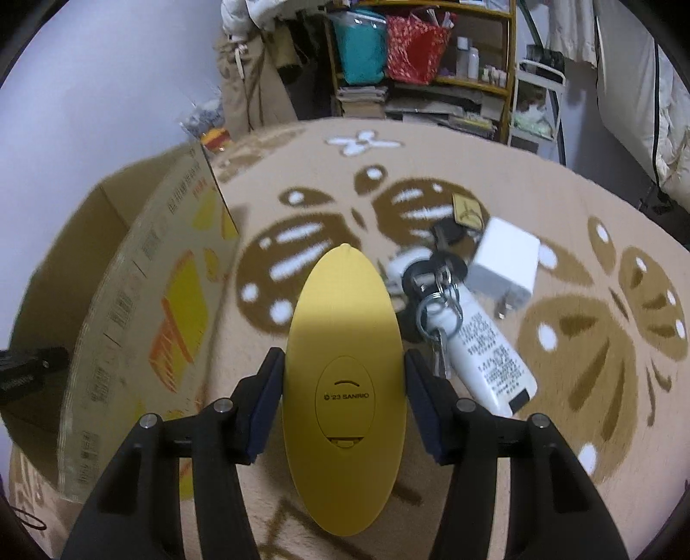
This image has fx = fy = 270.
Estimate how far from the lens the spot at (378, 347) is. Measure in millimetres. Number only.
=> 111
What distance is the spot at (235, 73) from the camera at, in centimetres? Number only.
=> 71.1
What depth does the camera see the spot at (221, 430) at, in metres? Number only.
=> 0.064
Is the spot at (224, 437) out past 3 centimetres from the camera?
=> Yep
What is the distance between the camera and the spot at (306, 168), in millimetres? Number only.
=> 304
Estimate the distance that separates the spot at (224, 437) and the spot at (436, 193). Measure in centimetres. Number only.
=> 26.7
